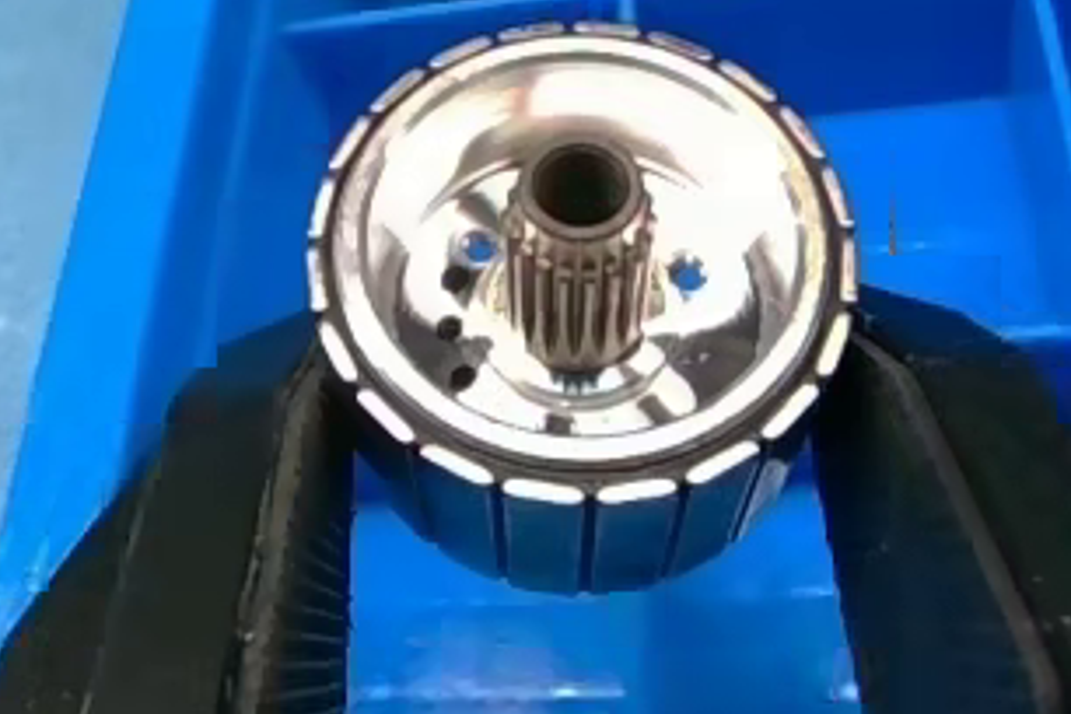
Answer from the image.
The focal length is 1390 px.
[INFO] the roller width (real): 4 cm
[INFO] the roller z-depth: 9 cm
